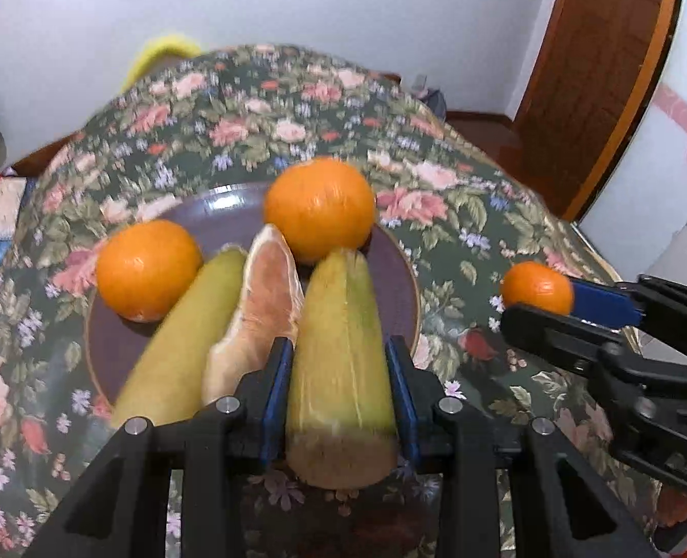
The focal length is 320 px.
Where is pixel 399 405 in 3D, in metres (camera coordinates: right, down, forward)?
(0.016, 0.037, 0.086)

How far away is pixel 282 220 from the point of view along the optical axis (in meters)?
0.163

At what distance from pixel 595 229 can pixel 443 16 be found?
1.273 meters

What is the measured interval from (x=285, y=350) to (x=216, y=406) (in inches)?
1.41

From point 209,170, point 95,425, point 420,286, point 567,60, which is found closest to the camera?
point 95,425

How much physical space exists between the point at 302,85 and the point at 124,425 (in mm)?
463

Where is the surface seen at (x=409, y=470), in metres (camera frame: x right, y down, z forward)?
(0.031, 0.089, 0.125)

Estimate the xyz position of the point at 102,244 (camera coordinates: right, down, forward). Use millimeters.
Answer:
(-192, -25, 195)

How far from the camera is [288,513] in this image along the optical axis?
0.110 metres

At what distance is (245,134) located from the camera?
0.306 metres

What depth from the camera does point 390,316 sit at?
16.6cm

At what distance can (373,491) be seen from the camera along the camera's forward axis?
0.390ft

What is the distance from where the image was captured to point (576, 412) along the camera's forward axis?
0.144m

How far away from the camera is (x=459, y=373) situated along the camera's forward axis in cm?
15.7

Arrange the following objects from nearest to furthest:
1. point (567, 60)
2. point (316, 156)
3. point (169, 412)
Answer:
point (169, 412) → point (316, 156) → point (567, 60)

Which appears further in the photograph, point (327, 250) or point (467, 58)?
point (467, 58)

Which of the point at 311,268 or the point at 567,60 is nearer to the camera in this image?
the point at 311,268

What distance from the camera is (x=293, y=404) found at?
9.0 cm

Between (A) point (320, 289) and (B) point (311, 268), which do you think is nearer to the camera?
(A) point (320, 289)

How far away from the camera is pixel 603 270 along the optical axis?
26.1 centimetres

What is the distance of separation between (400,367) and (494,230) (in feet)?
0.654

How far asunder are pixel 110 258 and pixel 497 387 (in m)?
0.216

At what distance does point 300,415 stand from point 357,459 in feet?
0.072
